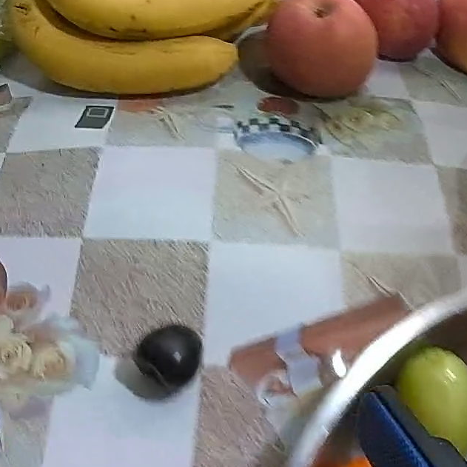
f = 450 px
Question: Would the dark plum make it through a 50 millimetres-wide passage?
Answer: Yes.

Question: how far between the dark plum at (168, 355) and the bananas at (146, 13)
Roughly is fine. Answer in a sentence.
Answer: They're about 201 millimetres apart.

Question: Work out which of the bananas and the dark plum is closer to the camera. Answer in a sentence.
Answer: The dark plum is closer to the camera.

